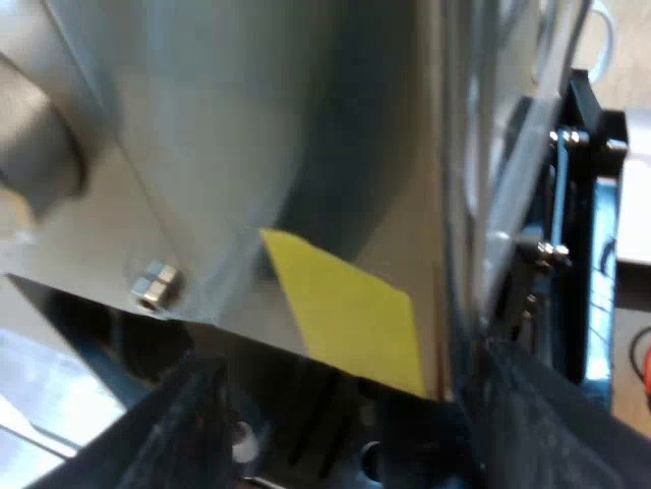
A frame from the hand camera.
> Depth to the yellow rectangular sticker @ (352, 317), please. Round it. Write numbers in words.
Eleven centimetres.
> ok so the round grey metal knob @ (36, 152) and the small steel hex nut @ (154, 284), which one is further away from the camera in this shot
The small steel hex nut.
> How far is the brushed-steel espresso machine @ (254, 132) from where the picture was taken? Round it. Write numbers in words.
Nine centimetres.
